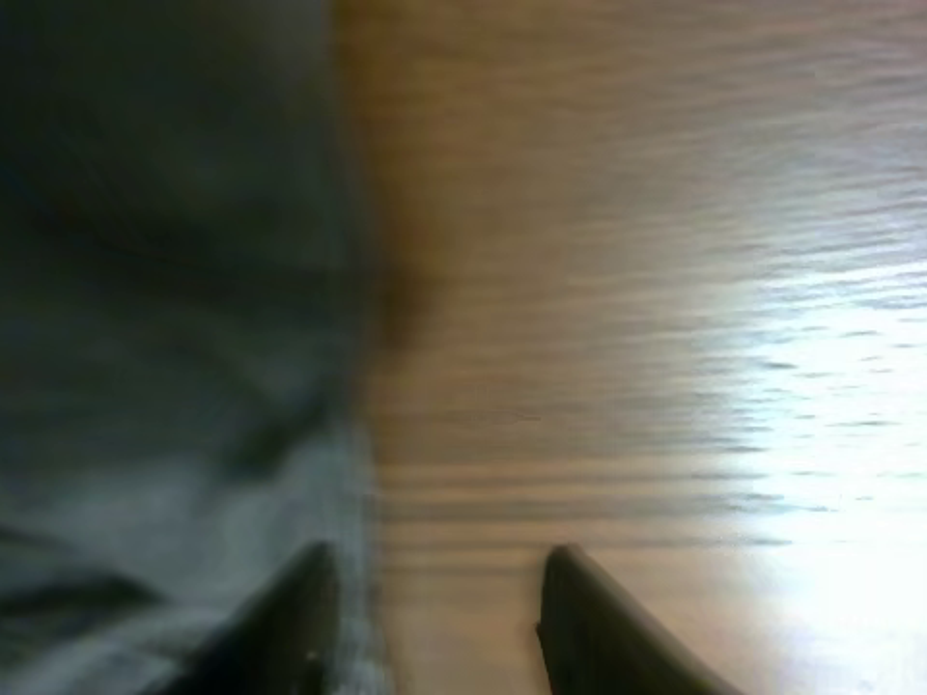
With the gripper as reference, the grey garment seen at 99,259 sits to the left.
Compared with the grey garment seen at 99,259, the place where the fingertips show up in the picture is lower.
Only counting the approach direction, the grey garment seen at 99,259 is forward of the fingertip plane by 4 centimeters.
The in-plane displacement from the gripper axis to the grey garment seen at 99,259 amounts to 6 centimeters to the left and 4 centimeters up.
